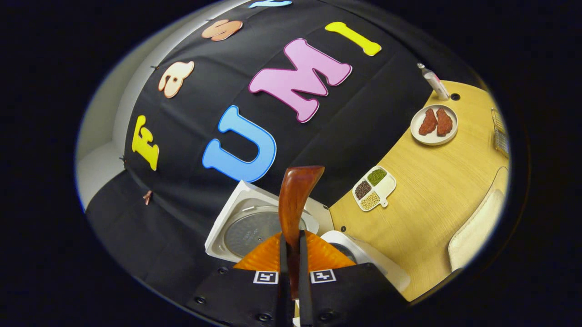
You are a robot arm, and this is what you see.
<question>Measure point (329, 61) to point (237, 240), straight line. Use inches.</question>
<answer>Around 28.5 in, point to point.</answer>
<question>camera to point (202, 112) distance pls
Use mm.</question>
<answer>513 mm from the camera.</answer>
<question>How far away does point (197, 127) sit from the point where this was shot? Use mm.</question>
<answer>Its depth is about 537 mm.</answer>
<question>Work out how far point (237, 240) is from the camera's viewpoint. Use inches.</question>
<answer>It's 10.2 in away.</answer>
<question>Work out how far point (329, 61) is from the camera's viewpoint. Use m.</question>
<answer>About 0.415 m.</answer>
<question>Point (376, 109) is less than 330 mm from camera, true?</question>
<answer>No</answer>
